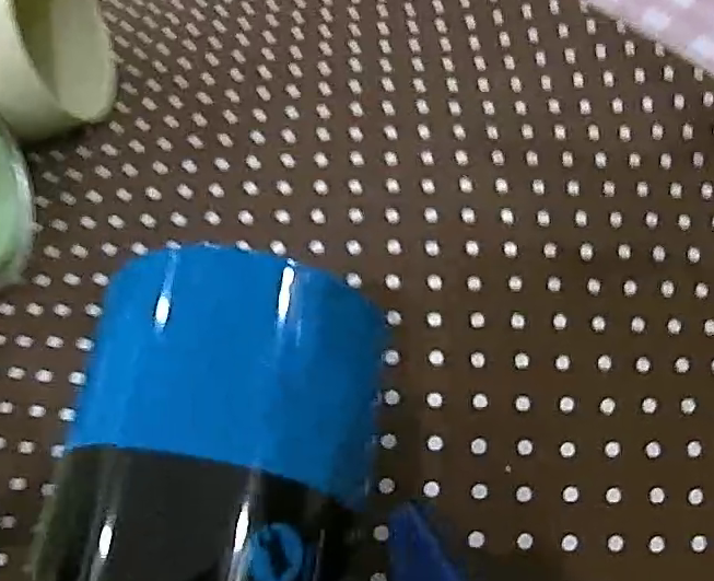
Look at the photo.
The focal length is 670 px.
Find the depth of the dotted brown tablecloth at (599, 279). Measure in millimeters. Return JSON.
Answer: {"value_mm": 183}
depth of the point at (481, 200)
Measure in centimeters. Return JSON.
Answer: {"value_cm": 20.1}
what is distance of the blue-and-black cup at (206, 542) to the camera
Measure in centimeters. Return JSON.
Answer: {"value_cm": 9.6}
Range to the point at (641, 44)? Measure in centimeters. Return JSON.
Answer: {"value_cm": 23.2}
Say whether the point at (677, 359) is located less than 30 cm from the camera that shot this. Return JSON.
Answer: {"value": true}
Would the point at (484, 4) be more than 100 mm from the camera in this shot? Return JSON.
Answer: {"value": true}
